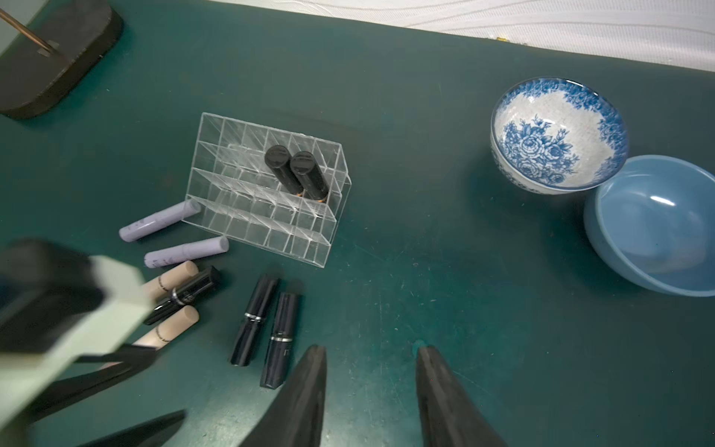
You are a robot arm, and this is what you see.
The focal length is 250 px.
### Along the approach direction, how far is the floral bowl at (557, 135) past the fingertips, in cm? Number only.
22.3

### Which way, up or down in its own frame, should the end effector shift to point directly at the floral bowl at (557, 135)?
up

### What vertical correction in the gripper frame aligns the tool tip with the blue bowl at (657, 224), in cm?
down 3.0

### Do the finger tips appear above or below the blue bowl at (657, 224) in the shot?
below

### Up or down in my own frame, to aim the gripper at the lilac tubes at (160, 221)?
down

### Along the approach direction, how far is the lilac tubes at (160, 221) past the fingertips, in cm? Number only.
18.6

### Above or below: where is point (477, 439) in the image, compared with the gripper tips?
below

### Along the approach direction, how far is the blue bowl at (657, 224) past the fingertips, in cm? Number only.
16.1

